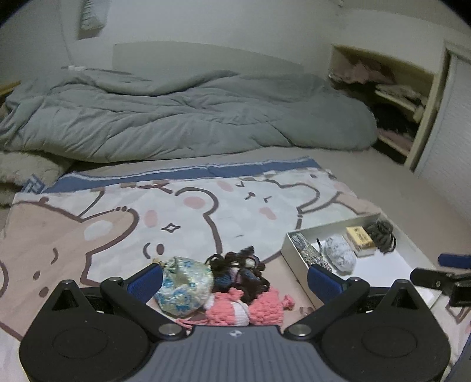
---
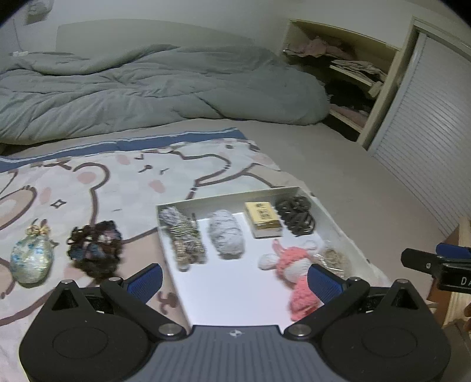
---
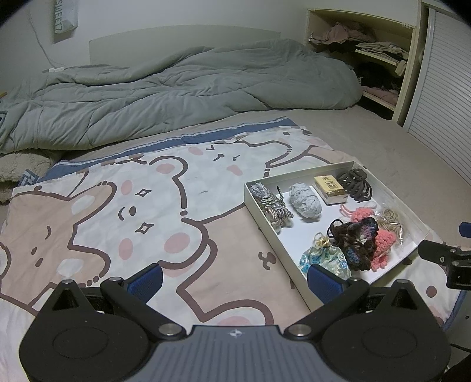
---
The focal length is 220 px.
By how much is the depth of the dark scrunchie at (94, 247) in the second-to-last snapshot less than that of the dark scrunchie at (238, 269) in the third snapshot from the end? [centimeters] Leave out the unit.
6

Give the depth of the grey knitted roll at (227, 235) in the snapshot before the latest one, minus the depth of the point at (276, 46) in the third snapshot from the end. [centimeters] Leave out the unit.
-70

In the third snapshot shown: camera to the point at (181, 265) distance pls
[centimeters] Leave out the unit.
33

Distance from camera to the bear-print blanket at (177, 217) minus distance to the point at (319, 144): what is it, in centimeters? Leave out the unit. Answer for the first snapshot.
-47

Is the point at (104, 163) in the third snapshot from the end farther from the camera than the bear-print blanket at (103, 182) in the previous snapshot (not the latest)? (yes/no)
Yes.

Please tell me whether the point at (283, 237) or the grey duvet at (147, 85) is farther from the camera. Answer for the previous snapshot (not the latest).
grey duvet at (147, 85)

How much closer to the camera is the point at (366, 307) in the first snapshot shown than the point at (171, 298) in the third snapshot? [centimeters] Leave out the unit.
22

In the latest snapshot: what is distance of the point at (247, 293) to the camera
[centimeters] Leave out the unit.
31

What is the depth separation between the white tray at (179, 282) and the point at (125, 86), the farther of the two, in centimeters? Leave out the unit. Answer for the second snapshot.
34

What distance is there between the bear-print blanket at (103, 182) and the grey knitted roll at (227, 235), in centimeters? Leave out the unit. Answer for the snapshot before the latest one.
29

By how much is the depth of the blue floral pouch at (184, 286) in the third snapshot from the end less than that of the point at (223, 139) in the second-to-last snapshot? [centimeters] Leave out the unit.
33

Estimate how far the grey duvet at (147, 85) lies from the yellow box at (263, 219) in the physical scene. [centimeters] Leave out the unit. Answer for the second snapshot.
67

